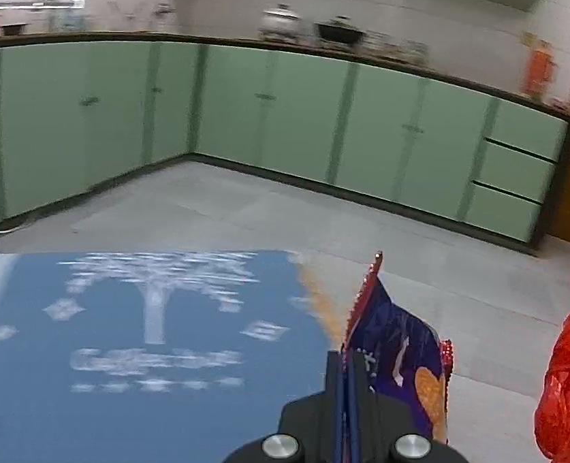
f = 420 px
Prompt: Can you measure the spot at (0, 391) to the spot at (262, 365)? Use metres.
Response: 0.213 m

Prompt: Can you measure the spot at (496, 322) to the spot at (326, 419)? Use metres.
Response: 1.469 m

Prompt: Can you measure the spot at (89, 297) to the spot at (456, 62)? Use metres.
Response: 2.516 m

